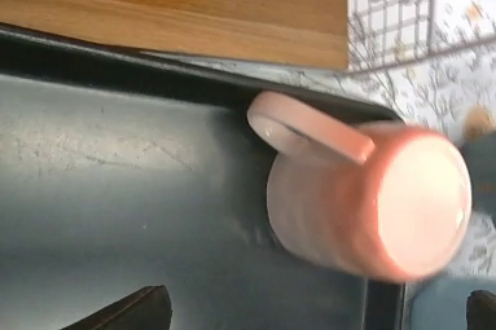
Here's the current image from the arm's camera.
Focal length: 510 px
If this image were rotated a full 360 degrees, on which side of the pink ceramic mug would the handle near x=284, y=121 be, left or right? left
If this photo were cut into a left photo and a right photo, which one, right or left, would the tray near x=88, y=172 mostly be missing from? right
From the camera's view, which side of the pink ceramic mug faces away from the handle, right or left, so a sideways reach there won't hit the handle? right
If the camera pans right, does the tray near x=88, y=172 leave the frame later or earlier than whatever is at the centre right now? earlier
